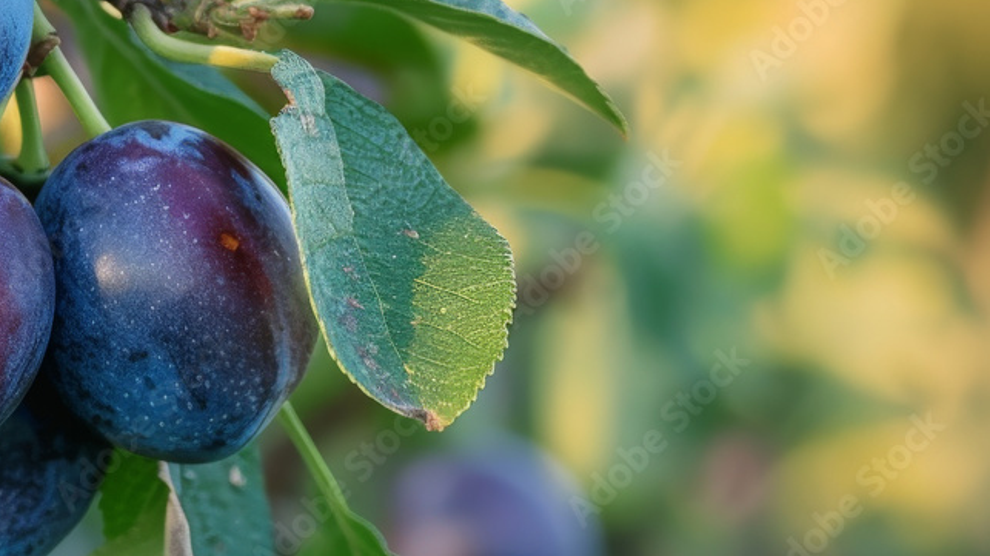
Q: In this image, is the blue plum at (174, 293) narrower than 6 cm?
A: yes
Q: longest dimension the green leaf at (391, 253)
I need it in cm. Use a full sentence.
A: Based on the photo, the length of the green leaf at (391, 253) is estimated at 5.0 cm.
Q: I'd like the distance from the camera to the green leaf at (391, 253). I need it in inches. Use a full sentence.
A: The green leaf at (391, 253) lies at roughly 10.3 in from the camera.
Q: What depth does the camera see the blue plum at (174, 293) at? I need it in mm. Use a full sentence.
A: The distance between the lens and the blue plum at (174, 293) is 271 mm.
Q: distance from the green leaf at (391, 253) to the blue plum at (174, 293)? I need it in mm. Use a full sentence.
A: As the crow flies, the green leaf at (391, 253) to the blue plum at (174, 293) is 30 mm.
